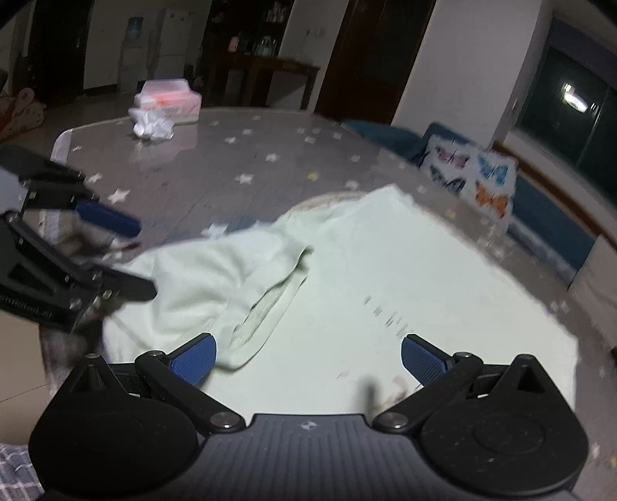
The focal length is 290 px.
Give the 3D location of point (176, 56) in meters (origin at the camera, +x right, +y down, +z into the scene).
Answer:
(-2.068, -3.291, 3.237)

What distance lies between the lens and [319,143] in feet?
1.738

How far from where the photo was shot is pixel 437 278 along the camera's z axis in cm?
29.3

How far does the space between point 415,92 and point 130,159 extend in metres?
2.147

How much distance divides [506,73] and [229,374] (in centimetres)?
220.6

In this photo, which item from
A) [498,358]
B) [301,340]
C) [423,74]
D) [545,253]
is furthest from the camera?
[423,74]

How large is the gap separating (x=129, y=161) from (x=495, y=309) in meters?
0.502

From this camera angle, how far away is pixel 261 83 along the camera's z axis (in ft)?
9.097

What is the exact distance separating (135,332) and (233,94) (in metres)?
4.433

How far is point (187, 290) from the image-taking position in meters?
0.176

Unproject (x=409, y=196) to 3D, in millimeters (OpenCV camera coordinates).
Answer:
(158, -111, 421)

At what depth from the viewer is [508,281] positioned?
1.117 feet

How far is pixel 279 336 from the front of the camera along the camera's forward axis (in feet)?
0.616

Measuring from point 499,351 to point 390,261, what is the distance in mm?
152

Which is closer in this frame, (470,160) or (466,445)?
(466,445)

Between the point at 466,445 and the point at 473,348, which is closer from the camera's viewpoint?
the point at 466,445

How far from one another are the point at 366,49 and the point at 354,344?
2.663 metres

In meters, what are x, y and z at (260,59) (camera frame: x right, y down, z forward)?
(-0.404, -1.757, 1.944)

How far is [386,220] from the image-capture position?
14.05 inches

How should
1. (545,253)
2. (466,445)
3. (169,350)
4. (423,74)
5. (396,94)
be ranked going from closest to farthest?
1. (466,445)
2. (169,350)
3. (545,253)
4. (423,74)
5. (396,94)

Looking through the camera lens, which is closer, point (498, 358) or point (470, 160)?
point (498, 358)

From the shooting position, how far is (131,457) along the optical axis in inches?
1.47

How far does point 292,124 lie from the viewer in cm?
59.7
